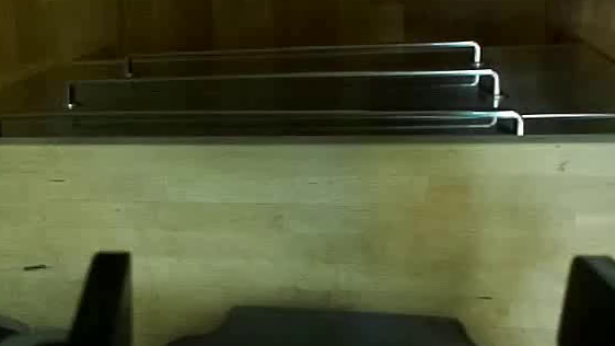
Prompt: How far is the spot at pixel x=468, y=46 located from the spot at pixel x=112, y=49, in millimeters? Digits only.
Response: 670

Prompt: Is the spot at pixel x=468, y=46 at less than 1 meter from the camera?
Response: no

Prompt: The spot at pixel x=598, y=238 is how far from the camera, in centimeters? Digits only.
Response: 58.3

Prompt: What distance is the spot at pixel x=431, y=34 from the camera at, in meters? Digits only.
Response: 1.485

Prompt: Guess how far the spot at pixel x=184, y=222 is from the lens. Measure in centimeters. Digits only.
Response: 61.8

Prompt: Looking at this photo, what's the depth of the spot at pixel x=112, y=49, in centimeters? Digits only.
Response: 156.1

